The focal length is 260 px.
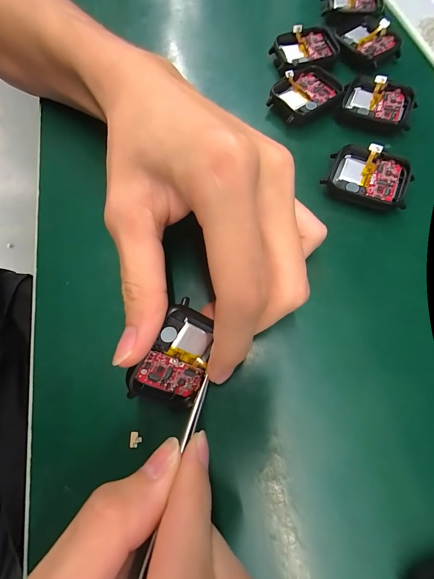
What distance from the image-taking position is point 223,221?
0.289 feet

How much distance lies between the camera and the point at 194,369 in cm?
12.4

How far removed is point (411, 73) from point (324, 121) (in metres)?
0.08

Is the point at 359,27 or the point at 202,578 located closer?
the point at 202,578

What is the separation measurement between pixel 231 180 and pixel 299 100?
5.80 inches

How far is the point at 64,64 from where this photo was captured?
14.6 cm

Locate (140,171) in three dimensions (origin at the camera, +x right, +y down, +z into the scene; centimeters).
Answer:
(-3.2, -4.9, 11.0)

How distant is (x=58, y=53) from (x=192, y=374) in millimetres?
187

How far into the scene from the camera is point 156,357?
0.12 meters

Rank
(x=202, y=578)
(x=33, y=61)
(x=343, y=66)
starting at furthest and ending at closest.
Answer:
(x=343, y=66)
(x=33, y=61)
(x=202, y=578)

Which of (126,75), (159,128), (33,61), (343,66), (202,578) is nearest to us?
(202,578)

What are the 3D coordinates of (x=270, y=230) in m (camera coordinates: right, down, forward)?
(0.020, -0.022, 0.100)

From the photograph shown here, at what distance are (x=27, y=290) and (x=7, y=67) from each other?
0.23 meters

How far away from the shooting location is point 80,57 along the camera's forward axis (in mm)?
136

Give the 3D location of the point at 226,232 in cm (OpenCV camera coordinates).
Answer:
(0.3, -1.9, 8.8)

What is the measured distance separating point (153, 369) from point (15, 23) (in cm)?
22.6

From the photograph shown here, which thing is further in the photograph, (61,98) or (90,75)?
(61,98)

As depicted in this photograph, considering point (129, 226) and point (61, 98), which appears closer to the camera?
point (129, 226)

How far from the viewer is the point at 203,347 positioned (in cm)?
12.6

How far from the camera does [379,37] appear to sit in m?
0.20

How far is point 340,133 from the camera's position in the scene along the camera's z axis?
0.18m

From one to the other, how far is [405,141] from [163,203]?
170 millimetres

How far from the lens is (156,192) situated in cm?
11.1
